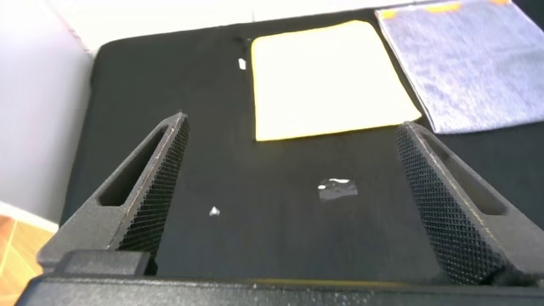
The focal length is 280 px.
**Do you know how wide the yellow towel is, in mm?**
288 mm

